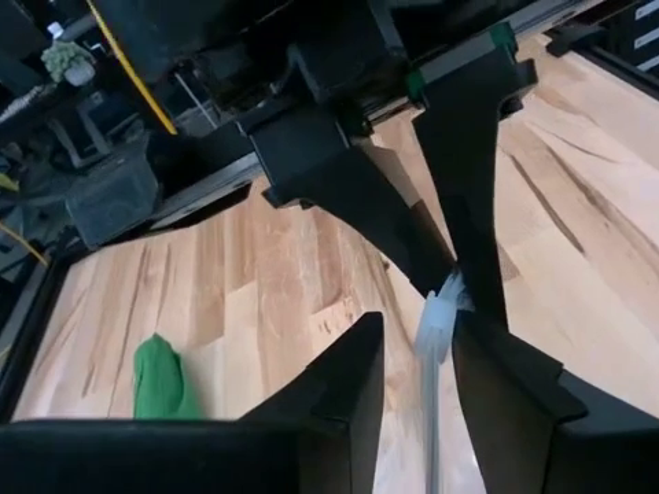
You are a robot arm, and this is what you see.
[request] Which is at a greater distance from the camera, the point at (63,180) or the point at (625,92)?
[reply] The point at (63,180).
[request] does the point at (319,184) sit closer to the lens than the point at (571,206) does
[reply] Yes.
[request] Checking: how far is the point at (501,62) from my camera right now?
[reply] 10.1 centimetres.
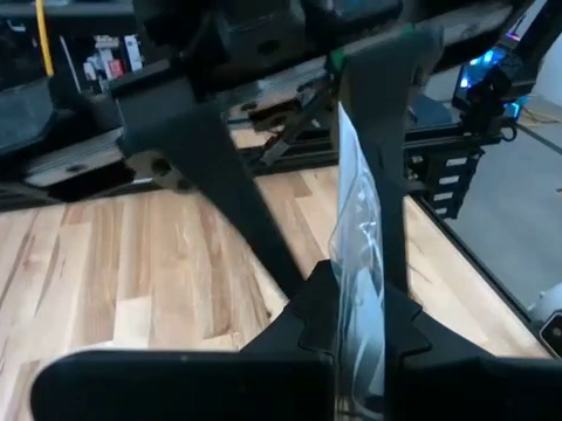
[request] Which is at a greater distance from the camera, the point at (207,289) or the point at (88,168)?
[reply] The point at (207,289).
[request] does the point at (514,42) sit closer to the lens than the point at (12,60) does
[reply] Yes.
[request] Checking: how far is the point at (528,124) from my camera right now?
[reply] 253.1 centimetres.
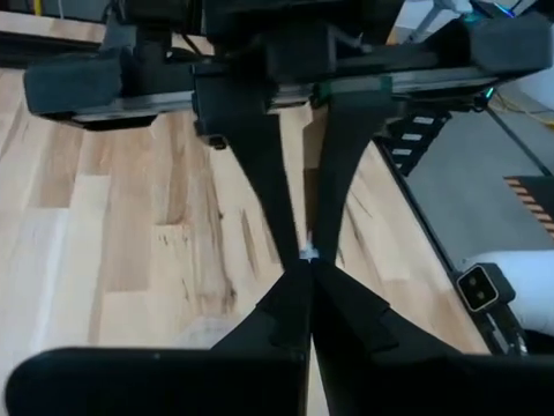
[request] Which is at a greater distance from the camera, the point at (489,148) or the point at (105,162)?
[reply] The point at (489,148).
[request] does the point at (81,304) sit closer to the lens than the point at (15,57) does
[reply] Yes.
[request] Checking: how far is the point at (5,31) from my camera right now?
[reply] 58.8 centimetres.
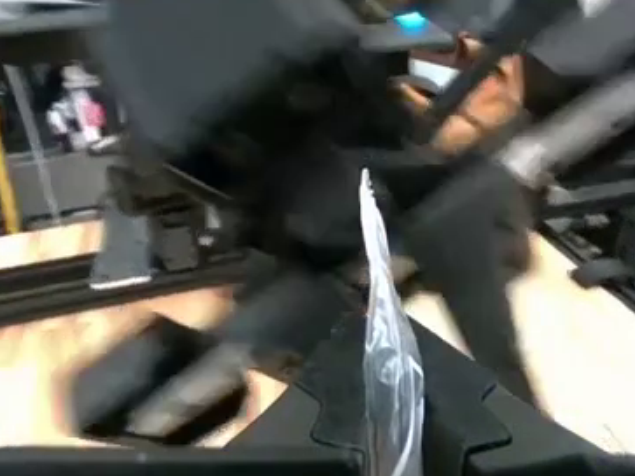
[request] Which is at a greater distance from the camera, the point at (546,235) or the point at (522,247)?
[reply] The point at (546,235).
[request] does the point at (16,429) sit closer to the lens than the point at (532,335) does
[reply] Yes.
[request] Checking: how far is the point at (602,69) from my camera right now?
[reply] 13.7 centimetres.
